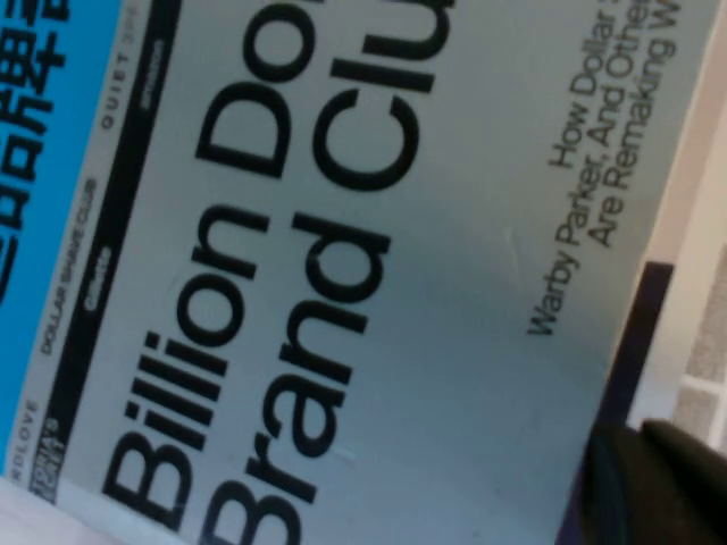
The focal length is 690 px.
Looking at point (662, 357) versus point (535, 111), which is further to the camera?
point (662, 357)

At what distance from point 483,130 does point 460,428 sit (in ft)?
0.17

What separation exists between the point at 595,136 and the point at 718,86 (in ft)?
0.20

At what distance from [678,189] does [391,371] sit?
0.08m

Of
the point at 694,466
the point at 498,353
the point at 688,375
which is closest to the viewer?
the point at 694,466

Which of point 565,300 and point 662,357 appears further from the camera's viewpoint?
point 662,357

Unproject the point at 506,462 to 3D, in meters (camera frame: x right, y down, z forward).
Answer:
(0.025, 0.030, 0.117)

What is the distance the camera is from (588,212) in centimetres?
11.3

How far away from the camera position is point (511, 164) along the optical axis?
117mm

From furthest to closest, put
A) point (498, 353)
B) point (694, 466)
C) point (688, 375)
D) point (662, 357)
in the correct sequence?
point (688, 375)
point (662, 357)
point (498, 353)
point (694, 466)

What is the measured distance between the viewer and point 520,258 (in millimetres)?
116

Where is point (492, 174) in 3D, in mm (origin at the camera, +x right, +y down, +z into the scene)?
(22, -19, 118)

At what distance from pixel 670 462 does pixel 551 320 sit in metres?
0.03

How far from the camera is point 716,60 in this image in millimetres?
153

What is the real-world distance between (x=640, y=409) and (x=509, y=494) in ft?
0.19

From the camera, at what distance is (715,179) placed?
0.509 ft

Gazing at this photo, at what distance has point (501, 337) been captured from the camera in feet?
0.39

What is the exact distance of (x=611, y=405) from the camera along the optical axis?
0.16 m

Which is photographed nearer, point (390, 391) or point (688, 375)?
point (390, 391)

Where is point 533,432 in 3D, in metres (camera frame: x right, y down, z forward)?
(0.029, 0.024, 0.116)

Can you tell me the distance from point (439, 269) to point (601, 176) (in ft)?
0.10

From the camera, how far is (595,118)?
4.44 inches

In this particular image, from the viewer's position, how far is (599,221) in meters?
0.11
